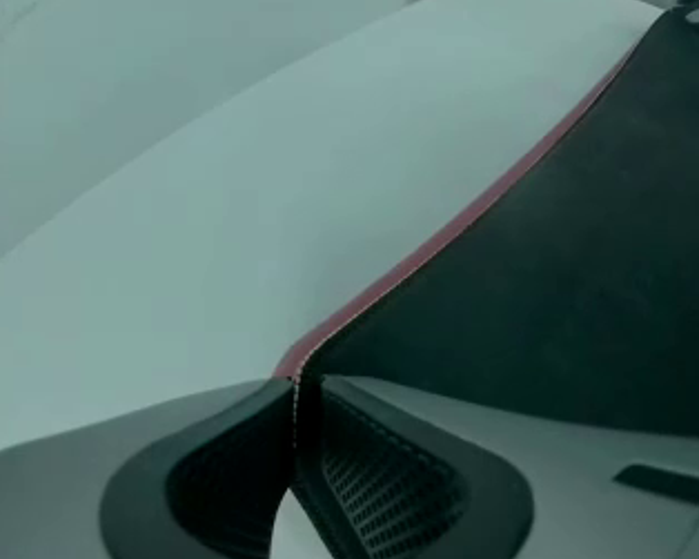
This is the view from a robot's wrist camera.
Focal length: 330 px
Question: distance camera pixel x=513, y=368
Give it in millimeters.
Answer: 135 mm

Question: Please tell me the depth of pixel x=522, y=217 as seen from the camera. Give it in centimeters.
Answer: 14.9 cm

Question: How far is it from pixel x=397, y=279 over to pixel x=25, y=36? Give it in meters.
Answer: 0.402 m

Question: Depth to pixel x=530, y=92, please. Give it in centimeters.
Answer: 18.3 cm

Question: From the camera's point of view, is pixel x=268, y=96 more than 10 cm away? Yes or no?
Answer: yes

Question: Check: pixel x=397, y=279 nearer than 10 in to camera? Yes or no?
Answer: yes

